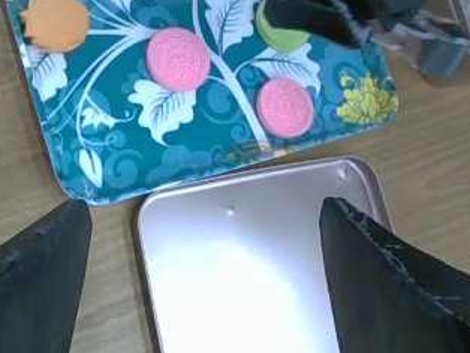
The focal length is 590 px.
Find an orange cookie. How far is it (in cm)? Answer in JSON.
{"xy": [57, 18], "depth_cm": 35.8}
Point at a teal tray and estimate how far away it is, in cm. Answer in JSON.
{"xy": [126, 138], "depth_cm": 37.0}
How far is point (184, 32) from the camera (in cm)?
39.9
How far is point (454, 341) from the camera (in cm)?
7.1
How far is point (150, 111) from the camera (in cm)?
38.0
